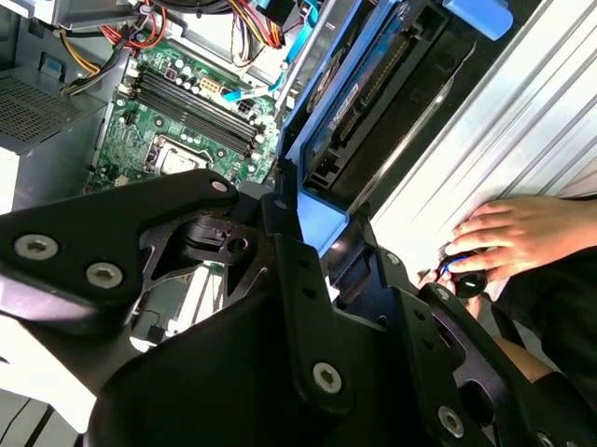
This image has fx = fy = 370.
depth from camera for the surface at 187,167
Around 16.8 inches.

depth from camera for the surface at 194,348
Around 2.6 inches.

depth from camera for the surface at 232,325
Around 2.9 inches.

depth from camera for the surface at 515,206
Around 17.6 inches.

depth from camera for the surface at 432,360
Around 3.2 inches.

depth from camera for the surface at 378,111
Around 4.8 inches.

